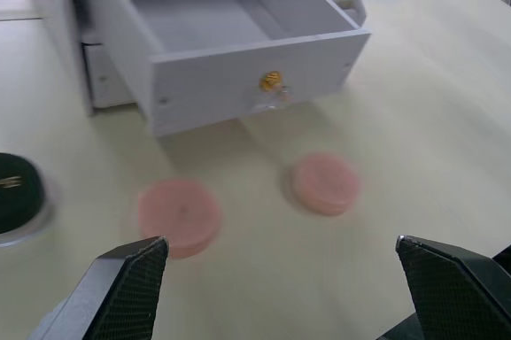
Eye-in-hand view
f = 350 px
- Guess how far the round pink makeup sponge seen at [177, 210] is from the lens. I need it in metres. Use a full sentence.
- The round pink makeup sponge seen at [177, 210] appears at a camera distance of 0.233 metres.
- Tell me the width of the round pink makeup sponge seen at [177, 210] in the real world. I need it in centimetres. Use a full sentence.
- The round pink makeup sponge seen at [177, 210] measures 5.3 centimetres across.
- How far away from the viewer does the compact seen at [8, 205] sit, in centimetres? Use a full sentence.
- From where the picture was taken, the compact seen at [8, 205] is about 19.3 centimetres away.
